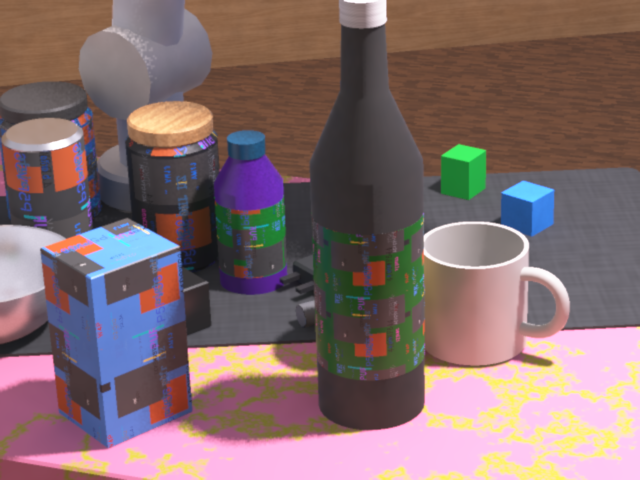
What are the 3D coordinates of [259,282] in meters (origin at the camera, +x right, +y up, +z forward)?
(-0.049, -0.034, 1.347)

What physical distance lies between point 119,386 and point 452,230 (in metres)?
0.290

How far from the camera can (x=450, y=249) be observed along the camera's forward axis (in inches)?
50.31

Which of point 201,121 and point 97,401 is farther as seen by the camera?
point 201,121

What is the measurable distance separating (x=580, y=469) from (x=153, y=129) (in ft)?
1.470

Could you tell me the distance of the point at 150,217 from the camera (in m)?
1.366

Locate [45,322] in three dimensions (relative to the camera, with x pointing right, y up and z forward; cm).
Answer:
(-21.6, -6.5, 132.0)

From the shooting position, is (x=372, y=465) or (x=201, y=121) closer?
(x=372, y=465)

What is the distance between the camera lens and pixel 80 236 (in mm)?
1157

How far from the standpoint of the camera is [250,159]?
51.76 inches

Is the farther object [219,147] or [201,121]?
[219,147]

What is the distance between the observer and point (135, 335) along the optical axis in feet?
3.733

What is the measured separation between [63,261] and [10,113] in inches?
13.46

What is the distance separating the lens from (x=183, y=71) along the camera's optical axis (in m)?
1.472

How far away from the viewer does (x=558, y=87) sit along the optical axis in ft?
13.612

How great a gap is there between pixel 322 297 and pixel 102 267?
5.91 inches

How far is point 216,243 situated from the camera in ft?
4.565
